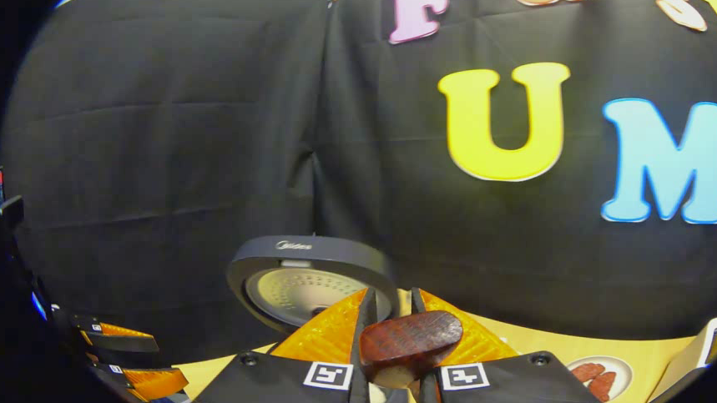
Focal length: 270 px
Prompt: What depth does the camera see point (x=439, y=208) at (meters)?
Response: Around 0.704 meters

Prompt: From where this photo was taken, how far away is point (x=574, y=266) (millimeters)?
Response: Around 454 millimeters

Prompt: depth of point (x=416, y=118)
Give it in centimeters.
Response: Around 73.2 centimeters

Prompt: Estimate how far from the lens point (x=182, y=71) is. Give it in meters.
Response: Around 0.791 meters

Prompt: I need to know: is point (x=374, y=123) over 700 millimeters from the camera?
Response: Yes

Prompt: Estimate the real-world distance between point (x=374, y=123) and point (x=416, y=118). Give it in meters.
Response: Around 0.168 meters

